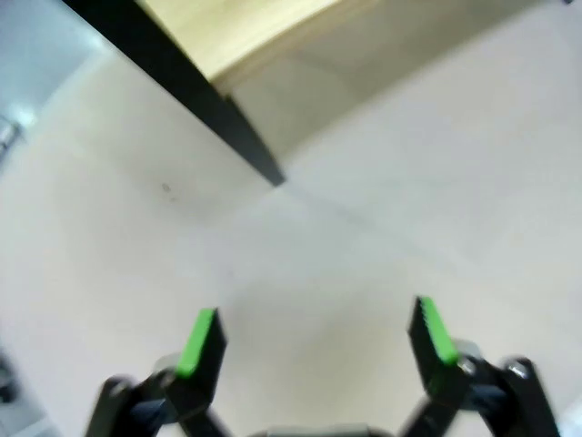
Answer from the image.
1. Estimate the distance between the camera and the surface at (x=340, y=163). [mm] Number only.
263
2. please estimate depth for the surface at (x=111, y=313)
[mm] Number only.
275
3. Has the surface at (x=84, y=376) got more than 120 millimetres of space between it and the camera?
Yep.
4. Depth of the surface at (x=37, y=164) from the viewer in mm? Number only.
296
5. What depth does the camera see the surface at (x=112, y=163) at in mm? Number only.
284
